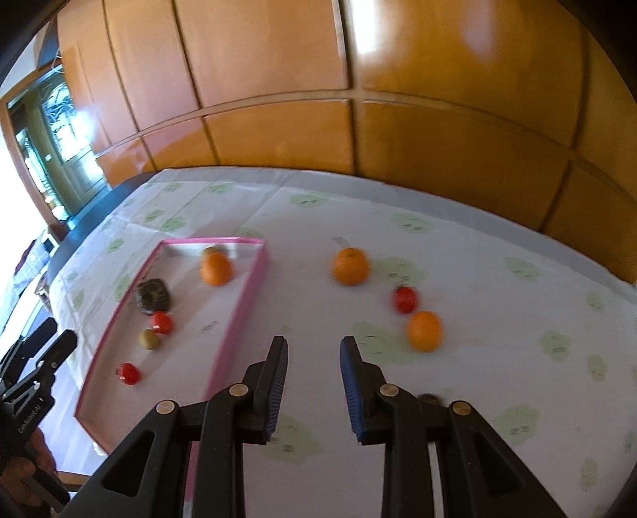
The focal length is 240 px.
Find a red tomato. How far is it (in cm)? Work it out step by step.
Pixel: (405, 299)
Edge pixels: (405, 286), (405, 314)
Size in pixels = 314 - 286 = 28 px
Physical size ≈ 2.8 cm
Depth = focal length · physical size / size in pixels = 240 · 2.8 / 28 = 24.0 cm
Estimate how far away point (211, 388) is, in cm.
18.5
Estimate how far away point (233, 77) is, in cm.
34.9
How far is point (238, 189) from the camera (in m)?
0.435
